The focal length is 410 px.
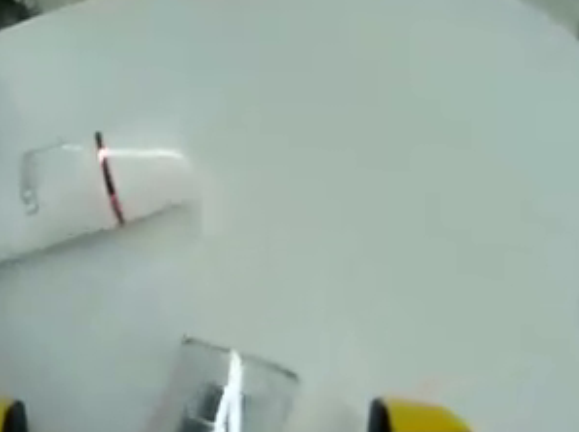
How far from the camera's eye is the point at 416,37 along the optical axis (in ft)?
1.098

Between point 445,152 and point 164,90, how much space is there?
0.173 meters

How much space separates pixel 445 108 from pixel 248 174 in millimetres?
160

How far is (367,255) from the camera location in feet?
0.591

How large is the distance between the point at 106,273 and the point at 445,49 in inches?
13.15

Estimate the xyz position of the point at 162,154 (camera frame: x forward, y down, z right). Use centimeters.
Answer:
(19.3, -3.1, -6.2)

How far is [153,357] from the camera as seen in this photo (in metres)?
0.135

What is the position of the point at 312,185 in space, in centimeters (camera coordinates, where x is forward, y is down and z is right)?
(19.9, -1.5, 1.2)

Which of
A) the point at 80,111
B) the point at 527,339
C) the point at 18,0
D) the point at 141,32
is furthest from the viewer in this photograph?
the point at 18,0

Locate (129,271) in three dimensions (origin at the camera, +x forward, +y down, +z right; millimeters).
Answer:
(153, 22, -63)

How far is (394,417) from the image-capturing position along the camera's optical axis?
98mm

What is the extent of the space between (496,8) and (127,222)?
22.53 inches

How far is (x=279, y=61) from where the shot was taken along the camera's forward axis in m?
0.266

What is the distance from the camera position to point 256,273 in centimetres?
16.4

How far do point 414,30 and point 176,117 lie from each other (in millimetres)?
255

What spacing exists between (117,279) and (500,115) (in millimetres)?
288

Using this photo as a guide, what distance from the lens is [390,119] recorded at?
0.246 meters

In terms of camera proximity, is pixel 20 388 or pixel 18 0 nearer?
pixel 20 388

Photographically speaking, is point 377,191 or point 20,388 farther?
point 377,191

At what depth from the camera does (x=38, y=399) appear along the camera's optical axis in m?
0.114

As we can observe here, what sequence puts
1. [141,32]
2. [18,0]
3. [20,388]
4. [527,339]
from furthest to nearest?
1. [18,0]
2. [141,32]
3. [527,339]
4. [20,388]

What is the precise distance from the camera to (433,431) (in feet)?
0.298

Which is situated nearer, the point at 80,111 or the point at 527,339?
the point at 527,339
